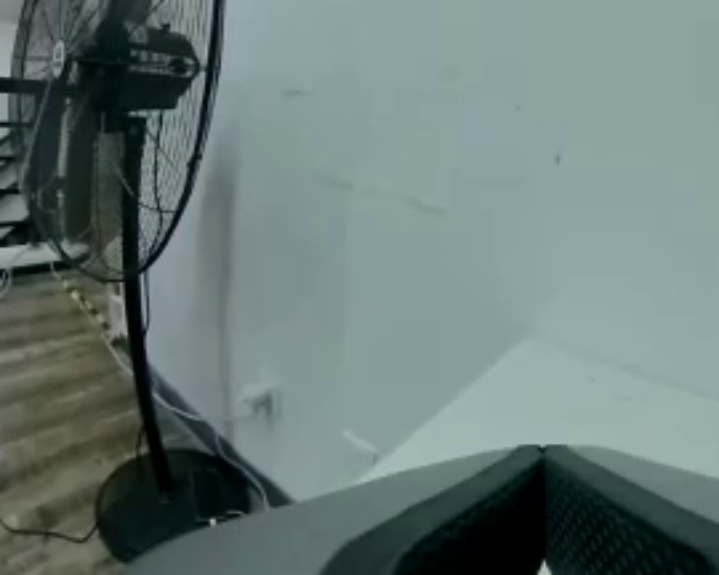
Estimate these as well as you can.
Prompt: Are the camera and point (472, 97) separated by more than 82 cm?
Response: Nope.

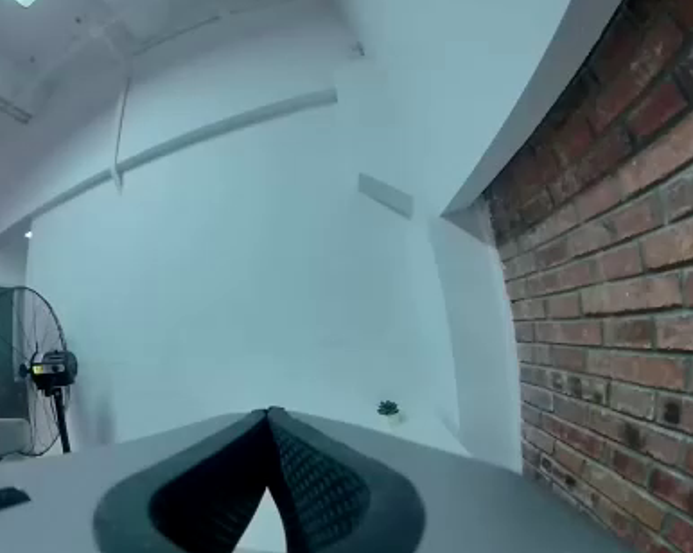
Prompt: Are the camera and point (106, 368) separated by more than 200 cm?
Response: Nope.

